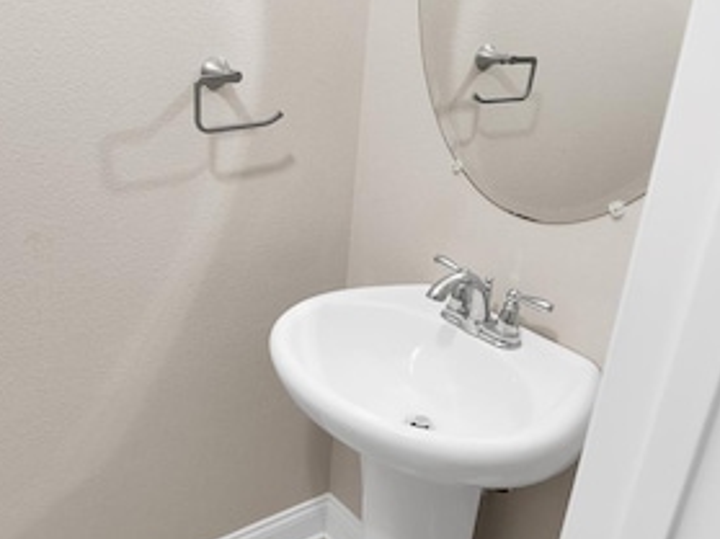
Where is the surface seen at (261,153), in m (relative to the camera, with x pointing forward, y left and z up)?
(1.38, 0.19, 0.22)

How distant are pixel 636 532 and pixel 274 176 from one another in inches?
40.1

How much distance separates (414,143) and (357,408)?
57 centimetres

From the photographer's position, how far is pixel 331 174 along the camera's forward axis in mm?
1524

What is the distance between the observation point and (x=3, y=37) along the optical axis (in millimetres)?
1010

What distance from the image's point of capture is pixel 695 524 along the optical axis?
0.50m

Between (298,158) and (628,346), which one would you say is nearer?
(628,346)

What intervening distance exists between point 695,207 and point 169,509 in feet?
4.34

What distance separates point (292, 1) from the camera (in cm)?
132

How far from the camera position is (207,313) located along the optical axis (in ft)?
4.69

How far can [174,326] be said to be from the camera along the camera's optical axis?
1383 mm

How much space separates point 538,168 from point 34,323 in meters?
0.86

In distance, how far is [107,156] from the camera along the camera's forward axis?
3.86 feet

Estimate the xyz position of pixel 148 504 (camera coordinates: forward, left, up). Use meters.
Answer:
(1.49, 0.44, -0.48)

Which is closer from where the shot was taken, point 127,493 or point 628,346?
point 628,346

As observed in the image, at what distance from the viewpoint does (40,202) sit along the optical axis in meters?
1.13

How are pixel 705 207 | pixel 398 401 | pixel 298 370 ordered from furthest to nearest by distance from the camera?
pixel 398 401, pixel 298 370, pixel 705 207

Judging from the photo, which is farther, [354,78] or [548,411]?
[354,78]

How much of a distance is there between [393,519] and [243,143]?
71 centimetres

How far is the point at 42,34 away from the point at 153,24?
185 millimetres

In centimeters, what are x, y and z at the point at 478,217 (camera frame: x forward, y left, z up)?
(137, -19, 9)

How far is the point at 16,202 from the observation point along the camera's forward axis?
1.10 metres

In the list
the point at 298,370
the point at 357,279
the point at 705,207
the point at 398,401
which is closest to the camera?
the point at 705,207
